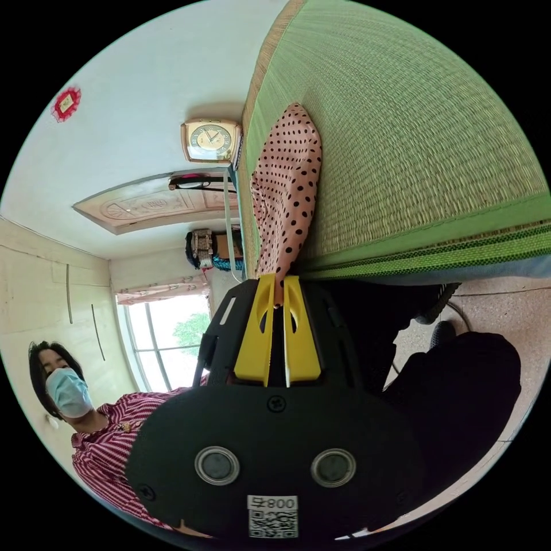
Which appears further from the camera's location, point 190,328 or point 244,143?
point 190,328

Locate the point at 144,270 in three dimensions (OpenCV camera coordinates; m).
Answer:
(-2.821, -0.191, 2.716)

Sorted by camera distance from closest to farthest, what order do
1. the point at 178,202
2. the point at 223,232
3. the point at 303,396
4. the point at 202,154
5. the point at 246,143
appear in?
1. the point at 303,396
2. the point at 246,143
3. the point at 202,154
4. the point at 178,202
5. the point at 223,232

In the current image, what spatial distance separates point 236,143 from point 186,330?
3.633 meters

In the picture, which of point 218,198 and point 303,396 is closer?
point 303,396

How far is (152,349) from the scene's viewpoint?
3.092 meters

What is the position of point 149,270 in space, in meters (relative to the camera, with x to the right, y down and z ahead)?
(-2.690, -0.189, 2.748)

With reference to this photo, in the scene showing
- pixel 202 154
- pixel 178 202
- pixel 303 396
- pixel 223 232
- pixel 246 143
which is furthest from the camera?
pixel 223 232

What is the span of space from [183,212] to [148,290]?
1.945m

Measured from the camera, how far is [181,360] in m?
3.251

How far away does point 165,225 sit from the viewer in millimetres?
1912

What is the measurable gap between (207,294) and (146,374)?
122.11 inches

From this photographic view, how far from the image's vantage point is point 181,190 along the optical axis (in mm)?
1329

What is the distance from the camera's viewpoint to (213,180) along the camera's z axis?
1166 millimetres

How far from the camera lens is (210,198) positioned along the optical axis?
5.500ft

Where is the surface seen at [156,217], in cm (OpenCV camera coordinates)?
(-171.2, -86.2, 179.4)

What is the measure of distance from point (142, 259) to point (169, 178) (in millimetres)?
2569

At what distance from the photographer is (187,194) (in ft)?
4.807

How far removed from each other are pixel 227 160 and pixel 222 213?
118.4 cm

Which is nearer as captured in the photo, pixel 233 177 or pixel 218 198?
pixel 233 177

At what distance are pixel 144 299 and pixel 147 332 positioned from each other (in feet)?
3.399

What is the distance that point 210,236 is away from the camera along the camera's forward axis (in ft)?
7.916

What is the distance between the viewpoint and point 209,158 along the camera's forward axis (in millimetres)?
927
